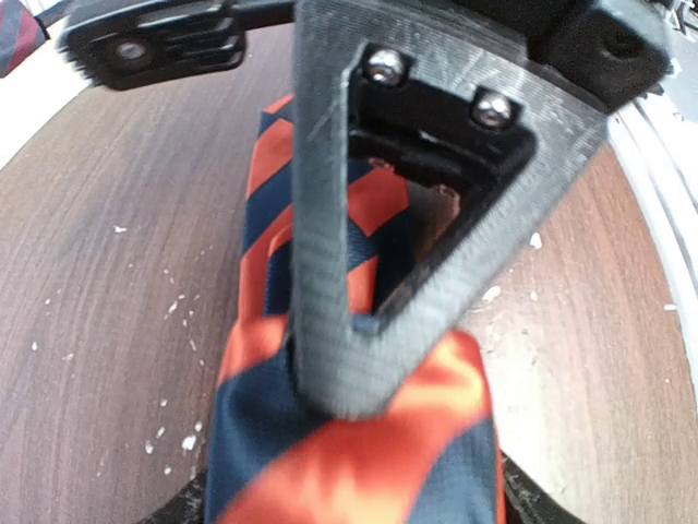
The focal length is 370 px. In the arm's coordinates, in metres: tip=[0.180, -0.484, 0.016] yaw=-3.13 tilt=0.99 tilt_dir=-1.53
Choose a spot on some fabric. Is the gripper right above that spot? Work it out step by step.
Fabric: pixel (418, 464)
Where the gripper would land: (362, 463)
Offset right in the image ~ 0.012 m
Offset up in the image ~ -0.002 m
Image right, in the arm's axes = (cos(yaw), sin(yaw)) = (cos(-3.13), sin(-3.13)) = (-1.000, -0.012)
Image up, in the arm's axes = (-sin(yaw), cos(yaw)) = (0.012, -1.000)
Move = offset right * image right + offset up * image up = 0.012 * (-1.000, -0.012) + (-0.002) * (0.012, -1.000) = (-0.012, 0.002) m
New position = tip + move = (0.180, -0.484) + (-0.012, 0.002) = (0.168, -0.482) m
Length of the move = sqrt((-0.012)**2 + 0.002**2) = 0.012 m
Lined up (within 0.02 m)? 0.012 < 0.02, so yes
